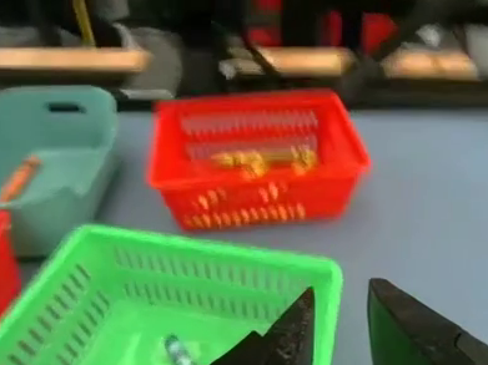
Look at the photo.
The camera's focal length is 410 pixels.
- the red basket near (217, 199) measured width (meters): 0.154
- the red basket near (217, 199)–the green tray near (131, 287) distance (meters): 0.080
